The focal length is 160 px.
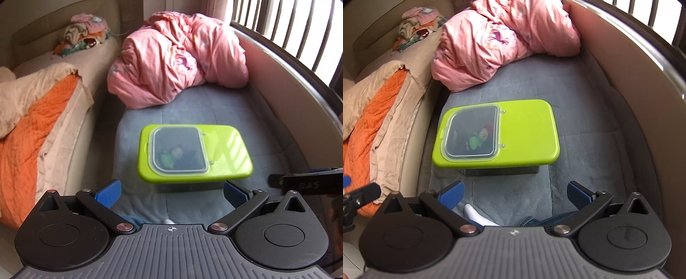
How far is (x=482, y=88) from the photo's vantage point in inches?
30.21

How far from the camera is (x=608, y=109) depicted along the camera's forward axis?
1.913ft

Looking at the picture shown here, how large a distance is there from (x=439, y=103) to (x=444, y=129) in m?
0.86

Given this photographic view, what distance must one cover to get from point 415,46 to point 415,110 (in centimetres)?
69.5

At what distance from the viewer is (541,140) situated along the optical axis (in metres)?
0.42

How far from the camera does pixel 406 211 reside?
60 millimetres

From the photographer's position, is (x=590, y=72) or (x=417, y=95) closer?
(x=590, y=72)

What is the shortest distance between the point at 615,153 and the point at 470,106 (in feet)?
1.77

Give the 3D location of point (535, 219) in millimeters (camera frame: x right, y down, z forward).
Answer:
(58, 225, 454)

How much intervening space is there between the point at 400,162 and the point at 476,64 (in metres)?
0.65

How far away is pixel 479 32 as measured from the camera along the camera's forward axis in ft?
1.99

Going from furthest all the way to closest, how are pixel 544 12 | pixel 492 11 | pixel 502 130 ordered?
1. pixel 492 11
2. pixel 544 12
3. pixel 502 130

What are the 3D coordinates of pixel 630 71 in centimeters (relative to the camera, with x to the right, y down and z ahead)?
(41.8, -27.3, 42.0)

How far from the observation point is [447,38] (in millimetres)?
616

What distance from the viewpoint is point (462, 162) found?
411 millimetres

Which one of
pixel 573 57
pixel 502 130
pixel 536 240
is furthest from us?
pixel 573 57

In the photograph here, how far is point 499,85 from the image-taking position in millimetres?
759

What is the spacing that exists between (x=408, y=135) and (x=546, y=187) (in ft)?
2.76

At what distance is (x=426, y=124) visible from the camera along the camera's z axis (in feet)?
3.34

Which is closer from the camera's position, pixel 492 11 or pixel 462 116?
pixel 462 116

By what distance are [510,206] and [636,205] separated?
457mm

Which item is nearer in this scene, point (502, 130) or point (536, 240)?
point (536, 240)

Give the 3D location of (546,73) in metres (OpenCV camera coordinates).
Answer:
(0.151, -0.379, 0.749)
